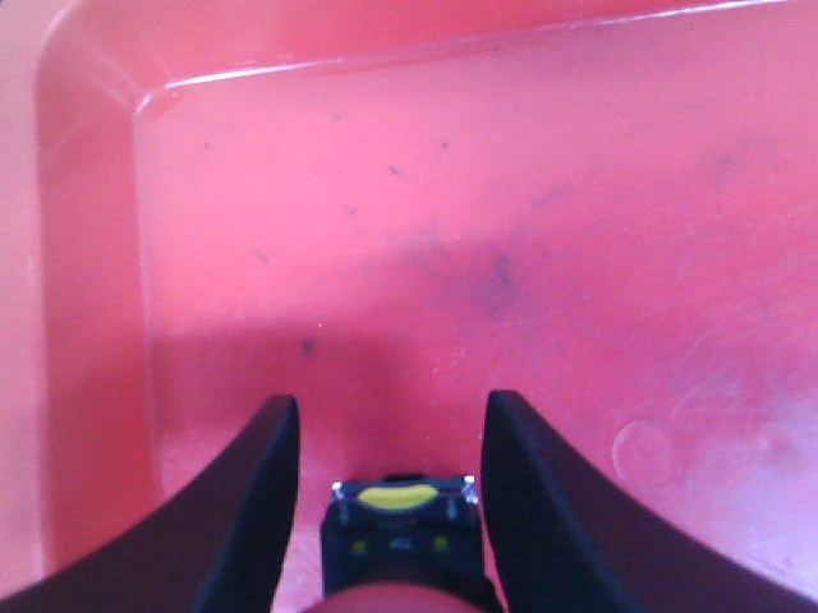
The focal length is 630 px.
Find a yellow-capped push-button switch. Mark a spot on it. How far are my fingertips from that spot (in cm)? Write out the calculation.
Where the fingertips would meet: at (397, 436), depth ≈ 12.0 cm
Yellow-capped push-button switch: at (387, 498), depth ≈ 13.0 cm
Forward = object depth - fingertip depth = 13.0 - 12.0 = 1.0 cm
Right of the fingertips ≈ -0.2 cm
Down from the fingertips ≈ 1.5 cm
Straight-line distance = √(forward² + right² + down²) = √(1.0² + (-0.2)² + 1.5²) = 1.8 cm
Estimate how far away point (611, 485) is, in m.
0.086
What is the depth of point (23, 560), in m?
0.129
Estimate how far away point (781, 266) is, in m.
0.166
